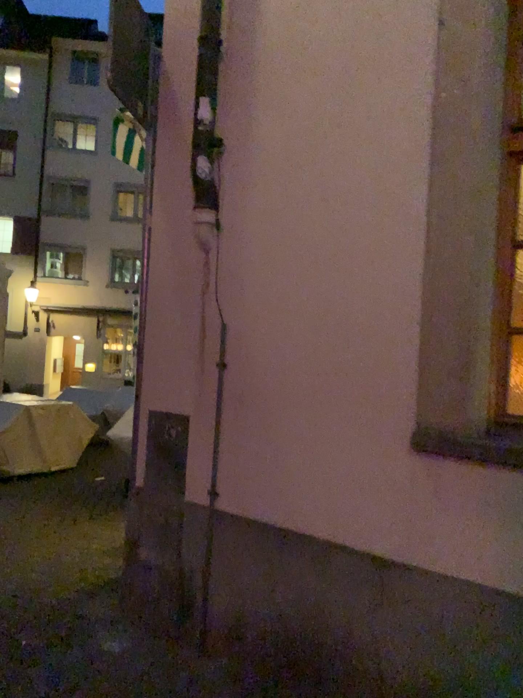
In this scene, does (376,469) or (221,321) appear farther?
(221,321)

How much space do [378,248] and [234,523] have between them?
1.35m

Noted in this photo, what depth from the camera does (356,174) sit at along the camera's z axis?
90.9 inches

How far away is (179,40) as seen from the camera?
2873mm

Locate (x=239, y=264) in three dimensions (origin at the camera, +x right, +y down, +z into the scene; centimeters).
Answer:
(-10, -35, 266)

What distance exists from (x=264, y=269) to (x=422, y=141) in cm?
84

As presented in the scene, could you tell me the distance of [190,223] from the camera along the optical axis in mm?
2822

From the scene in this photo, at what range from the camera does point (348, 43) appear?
235 cm

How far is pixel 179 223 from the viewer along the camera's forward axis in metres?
2.88

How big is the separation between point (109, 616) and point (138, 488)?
26.6 inches

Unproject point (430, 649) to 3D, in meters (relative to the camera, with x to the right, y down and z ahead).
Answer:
(0.58, 1.06, 1.99)

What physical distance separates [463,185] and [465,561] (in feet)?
4.29

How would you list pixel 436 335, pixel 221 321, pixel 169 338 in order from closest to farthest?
pixel 436 335 → pixel 221 321 → pixel 169 338

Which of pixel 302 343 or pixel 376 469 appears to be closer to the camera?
pixel 376 469

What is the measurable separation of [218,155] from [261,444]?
1.38 m

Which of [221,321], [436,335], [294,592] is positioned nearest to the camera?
[436,335]

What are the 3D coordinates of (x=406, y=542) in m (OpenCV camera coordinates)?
(0.53, 0.73, 2.09)

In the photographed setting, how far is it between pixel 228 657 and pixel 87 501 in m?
2.80

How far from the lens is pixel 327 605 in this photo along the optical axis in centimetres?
226

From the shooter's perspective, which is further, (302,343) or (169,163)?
(169,163)

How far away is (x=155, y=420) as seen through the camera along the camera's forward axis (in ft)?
9.68

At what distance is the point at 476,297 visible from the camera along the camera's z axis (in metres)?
2.08

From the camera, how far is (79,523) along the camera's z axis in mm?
4539
